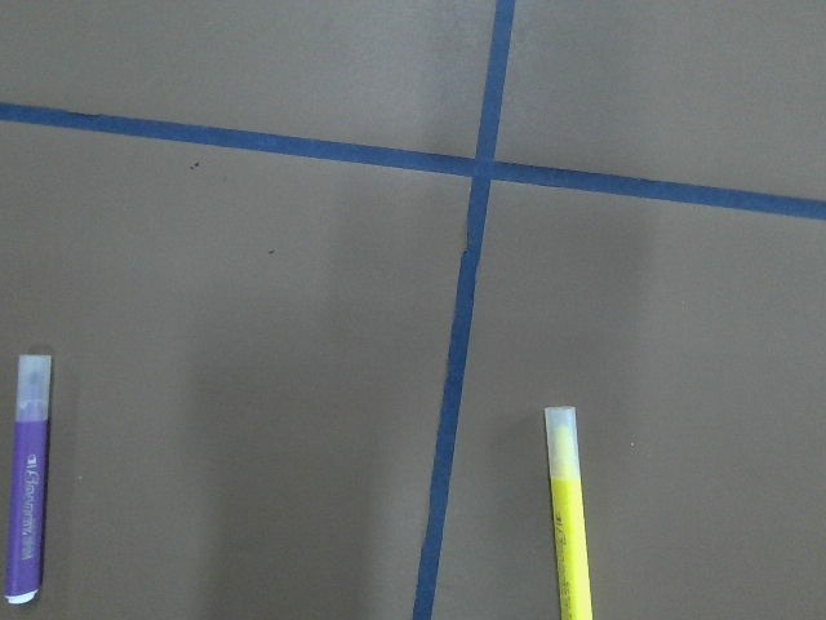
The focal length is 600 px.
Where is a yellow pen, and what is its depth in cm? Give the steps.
Pixel: (568, 518)
Opposite edges: (551, 515), (583, 512)
Size in the image = √((583 − 551)² + (515 − 512)²) = 32 px
Physical size ≈ 1.7 cm
Depth = focal length × physical size ÷ size in the image = 600 × 1.7 ÷ 32 = 31.9 cm
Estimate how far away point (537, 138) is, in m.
0.328
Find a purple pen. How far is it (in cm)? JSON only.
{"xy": [26, 482], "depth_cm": 32.3}
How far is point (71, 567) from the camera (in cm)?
32.9
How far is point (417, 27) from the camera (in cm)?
33.3
